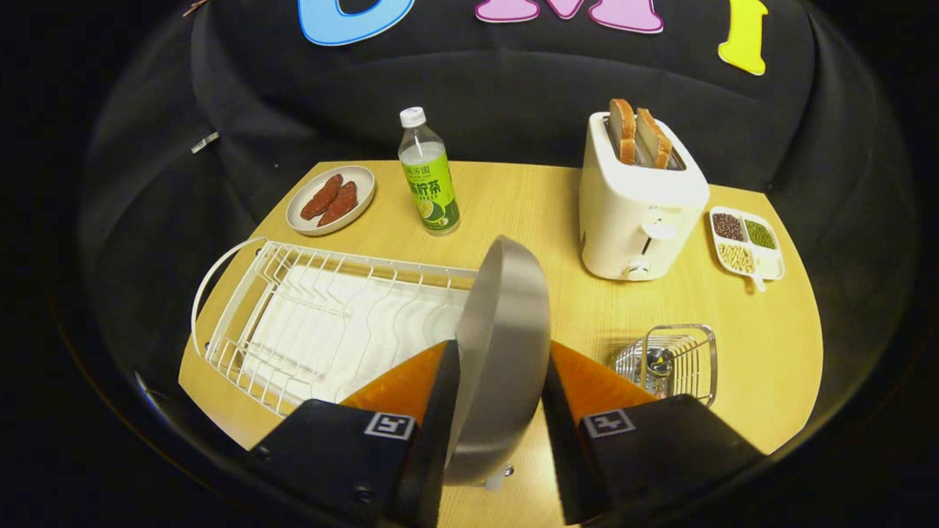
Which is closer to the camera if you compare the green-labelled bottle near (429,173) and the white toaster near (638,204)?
white toaster

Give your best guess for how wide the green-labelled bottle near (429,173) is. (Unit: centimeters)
6

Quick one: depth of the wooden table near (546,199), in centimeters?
48

